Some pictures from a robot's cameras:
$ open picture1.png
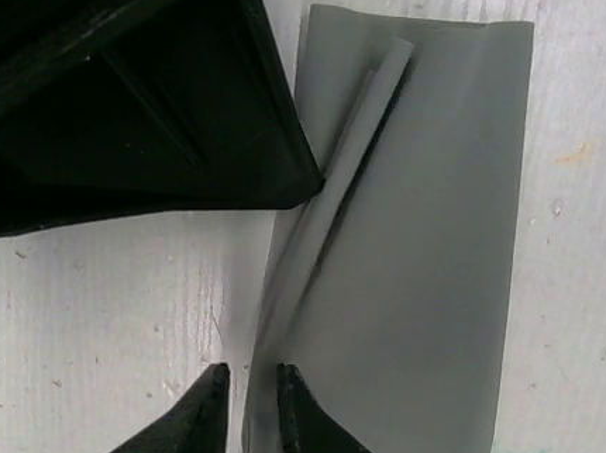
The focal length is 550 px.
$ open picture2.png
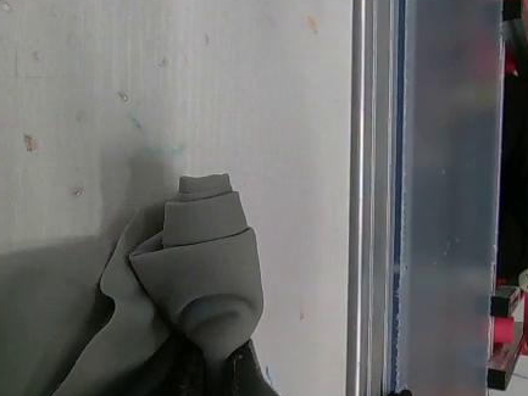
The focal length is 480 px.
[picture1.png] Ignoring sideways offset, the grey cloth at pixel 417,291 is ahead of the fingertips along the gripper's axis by 2.7 centimeters.
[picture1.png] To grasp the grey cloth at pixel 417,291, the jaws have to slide right.
